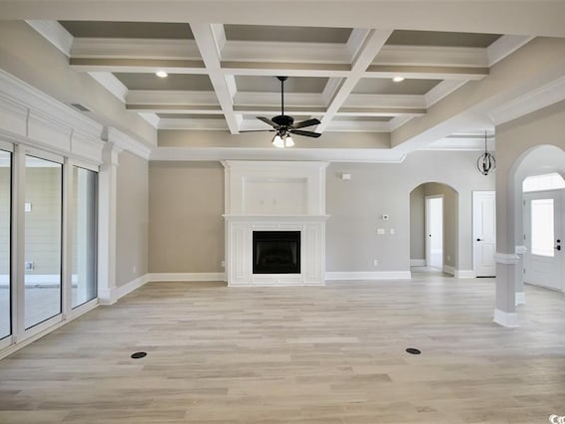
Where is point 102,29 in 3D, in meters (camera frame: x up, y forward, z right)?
(1.74, 2.78, -1.71)

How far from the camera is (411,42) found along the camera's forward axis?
310 centimetres

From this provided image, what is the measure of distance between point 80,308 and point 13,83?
300 centimetres

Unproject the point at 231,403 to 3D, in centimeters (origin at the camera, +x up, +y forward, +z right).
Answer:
(-145, 225, -39)

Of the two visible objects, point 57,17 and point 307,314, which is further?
point 307,314

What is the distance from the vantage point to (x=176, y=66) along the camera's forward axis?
3047mm

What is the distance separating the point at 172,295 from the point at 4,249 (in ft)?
8.79

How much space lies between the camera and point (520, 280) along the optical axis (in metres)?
5.20

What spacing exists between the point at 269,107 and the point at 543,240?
6.13 metres

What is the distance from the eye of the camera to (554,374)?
276cm

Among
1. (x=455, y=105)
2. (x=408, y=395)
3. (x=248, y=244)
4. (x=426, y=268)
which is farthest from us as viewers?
(x=426, y=268)

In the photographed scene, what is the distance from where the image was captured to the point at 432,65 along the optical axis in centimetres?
328

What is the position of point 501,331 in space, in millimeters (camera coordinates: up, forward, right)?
(-1475, 3775, 2692)

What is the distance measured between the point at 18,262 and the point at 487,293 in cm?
718

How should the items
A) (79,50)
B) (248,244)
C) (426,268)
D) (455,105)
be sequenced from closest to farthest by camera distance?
(79,50)
(455,105)
(248,244)
(426,268)

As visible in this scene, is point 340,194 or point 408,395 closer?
point 408,395

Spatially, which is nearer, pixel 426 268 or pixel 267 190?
pixel 267 190

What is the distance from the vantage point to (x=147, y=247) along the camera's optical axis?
6.31m

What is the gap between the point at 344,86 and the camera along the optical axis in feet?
11.7

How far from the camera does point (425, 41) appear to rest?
3089 millimetres

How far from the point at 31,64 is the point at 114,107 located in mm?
1489

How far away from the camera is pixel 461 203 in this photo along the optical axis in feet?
23.1

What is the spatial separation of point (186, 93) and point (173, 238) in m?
3.28
